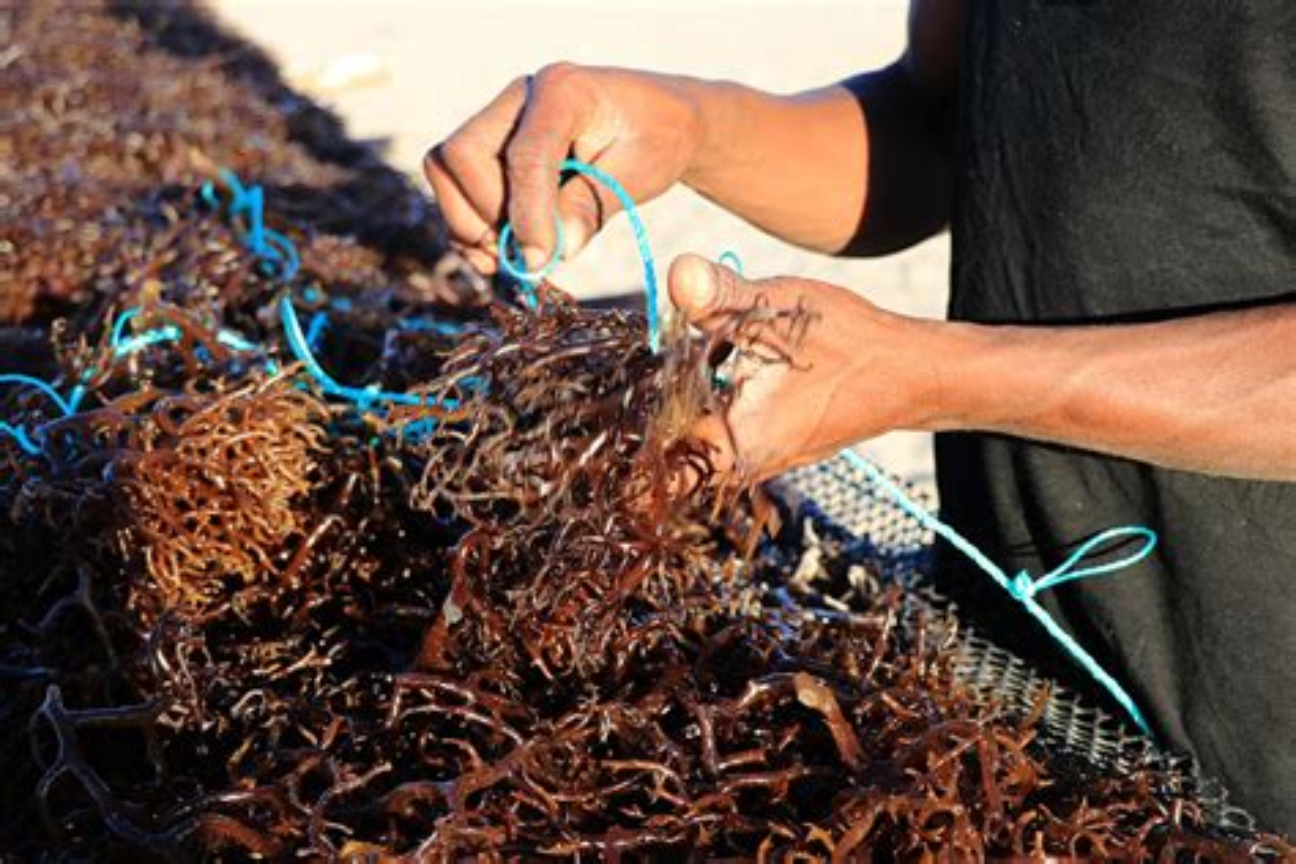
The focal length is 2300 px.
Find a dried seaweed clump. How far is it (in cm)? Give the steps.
Pixel: (559, 490)
Endpoints: (553, 296), (561, 676)
Span in the image = √((561 − 553)² + (676 − 296)²) = 380 px
Physical span ≈ 20.0 cm
Distance from the camera = focal length × physical span ÷ span in the image = 2300 × 20.0 ÷ 380 = 121.1 cm
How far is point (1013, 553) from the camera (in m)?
1.492
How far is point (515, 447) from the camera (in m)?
1.230
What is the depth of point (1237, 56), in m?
1.304
